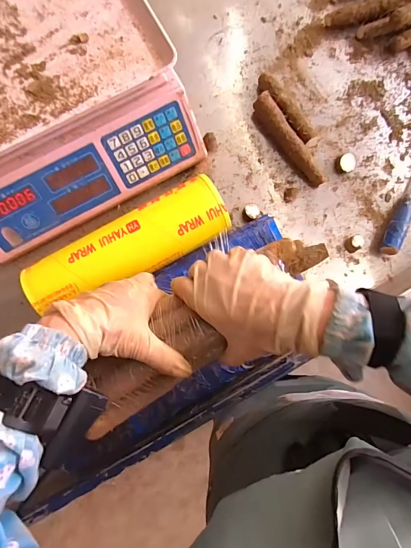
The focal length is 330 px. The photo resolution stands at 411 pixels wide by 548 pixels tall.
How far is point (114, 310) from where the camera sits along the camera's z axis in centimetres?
30.8

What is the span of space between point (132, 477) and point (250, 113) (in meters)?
1.31

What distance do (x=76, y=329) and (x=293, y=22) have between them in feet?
1.94

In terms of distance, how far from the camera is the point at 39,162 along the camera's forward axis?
41.2cm

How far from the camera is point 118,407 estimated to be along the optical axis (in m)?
0.33

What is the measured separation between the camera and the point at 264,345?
0.978 ft

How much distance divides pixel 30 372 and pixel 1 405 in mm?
30

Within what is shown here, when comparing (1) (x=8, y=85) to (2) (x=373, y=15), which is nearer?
(1) (x=8, y=85)

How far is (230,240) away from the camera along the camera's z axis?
17.44 inches

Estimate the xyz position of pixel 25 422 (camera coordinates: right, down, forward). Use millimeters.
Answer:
(-136, 113, 246)

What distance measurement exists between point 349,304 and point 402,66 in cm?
50.0

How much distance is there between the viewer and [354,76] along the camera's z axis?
1.734ft

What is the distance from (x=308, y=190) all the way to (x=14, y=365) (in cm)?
44.6

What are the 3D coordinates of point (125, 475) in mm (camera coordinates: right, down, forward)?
(-304, 760, 1228)

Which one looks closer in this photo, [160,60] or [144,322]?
[144,322]

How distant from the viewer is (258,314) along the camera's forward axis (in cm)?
29.1

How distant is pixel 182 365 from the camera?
12.72 inches

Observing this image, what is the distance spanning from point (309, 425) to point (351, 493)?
0.14m

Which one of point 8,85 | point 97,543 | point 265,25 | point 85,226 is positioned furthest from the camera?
point 97,543

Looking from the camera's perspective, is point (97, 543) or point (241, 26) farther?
point (97, 543)

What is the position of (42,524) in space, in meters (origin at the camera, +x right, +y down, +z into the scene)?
(-0.568, 0.874, 1.133)

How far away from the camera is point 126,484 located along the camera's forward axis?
1233 millimetres

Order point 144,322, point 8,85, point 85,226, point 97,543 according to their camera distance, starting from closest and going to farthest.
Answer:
point 144,322 < point 8,85 < point 85,226 < point 97,543
